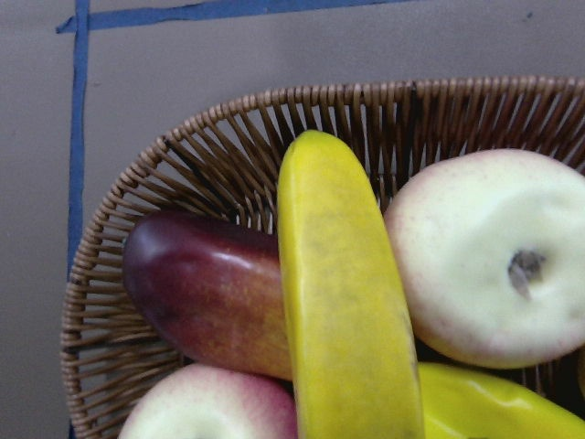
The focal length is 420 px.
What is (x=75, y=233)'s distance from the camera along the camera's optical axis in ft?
0.818

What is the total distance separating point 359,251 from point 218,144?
0.094 meters

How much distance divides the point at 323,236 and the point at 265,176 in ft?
0.257

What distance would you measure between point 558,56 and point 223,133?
0.160m

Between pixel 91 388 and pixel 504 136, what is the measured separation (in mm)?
221

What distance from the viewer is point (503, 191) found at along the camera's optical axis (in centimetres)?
13.3

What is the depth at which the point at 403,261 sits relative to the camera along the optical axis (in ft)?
0.466

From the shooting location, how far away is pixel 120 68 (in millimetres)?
244

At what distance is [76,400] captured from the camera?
7.83 inches

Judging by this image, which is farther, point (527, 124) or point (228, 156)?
point (228, 156)

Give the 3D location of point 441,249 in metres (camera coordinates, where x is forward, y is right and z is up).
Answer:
(0.134, 0.047, -0.010)

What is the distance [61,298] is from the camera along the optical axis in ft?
0.823

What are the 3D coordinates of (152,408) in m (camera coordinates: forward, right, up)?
(0.166, -0.056, -0.075)

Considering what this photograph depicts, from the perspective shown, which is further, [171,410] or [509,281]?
[171,410]

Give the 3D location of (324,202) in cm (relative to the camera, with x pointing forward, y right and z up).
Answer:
(14.5, 1.1, 0.5)

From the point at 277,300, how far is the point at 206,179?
7.6 centimetres

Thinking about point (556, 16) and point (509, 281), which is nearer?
point (509, 281)

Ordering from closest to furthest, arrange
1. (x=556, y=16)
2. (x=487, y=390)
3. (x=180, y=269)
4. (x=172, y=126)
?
(x=487, y=390), (x=180, y=269), (x=556, y=16), (x=172, y=126)

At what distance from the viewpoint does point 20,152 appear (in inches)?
10.15

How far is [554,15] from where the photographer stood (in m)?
0.197

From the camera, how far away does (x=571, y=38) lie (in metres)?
0.196

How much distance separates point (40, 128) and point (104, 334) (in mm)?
135

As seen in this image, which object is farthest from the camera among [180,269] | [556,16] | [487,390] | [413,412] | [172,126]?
[172,126]
